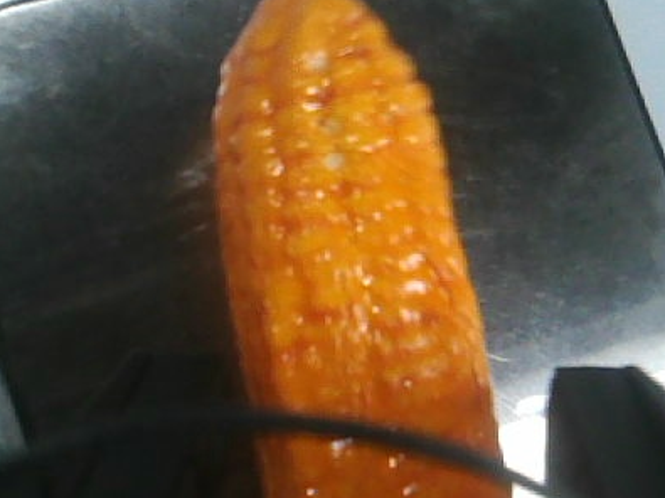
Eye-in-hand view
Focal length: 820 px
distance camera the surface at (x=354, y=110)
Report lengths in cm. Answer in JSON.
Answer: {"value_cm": 12.4}
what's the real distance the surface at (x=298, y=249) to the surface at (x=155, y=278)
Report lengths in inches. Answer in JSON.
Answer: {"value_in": 1.8}
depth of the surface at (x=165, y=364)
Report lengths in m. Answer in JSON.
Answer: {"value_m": 0.108}
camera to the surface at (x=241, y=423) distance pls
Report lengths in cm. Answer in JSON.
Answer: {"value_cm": 11.2}
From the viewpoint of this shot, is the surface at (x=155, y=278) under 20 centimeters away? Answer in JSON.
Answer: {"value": true}
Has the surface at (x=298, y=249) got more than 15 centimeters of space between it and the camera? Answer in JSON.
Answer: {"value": false}
